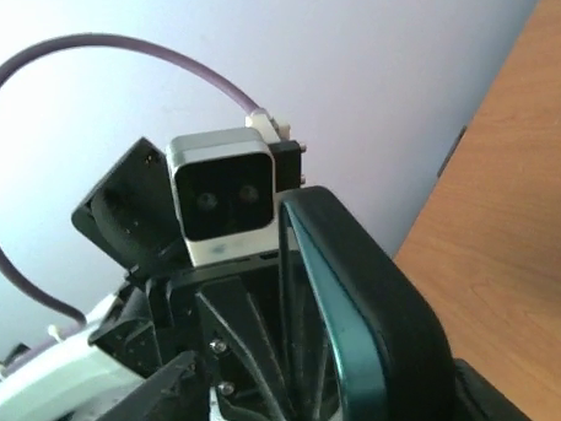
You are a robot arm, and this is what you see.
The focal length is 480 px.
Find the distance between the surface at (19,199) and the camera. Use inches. 26.7 in
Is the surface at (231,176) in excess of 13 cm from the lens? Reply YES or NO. YES
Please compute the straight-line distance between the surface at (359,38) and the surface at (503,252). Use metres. 0.386 m
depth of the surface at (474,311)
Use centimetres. 44.9 cm
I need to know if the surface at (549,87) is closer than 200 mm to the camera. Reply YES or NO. NO
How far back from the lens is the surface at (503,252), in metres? 0.450 m
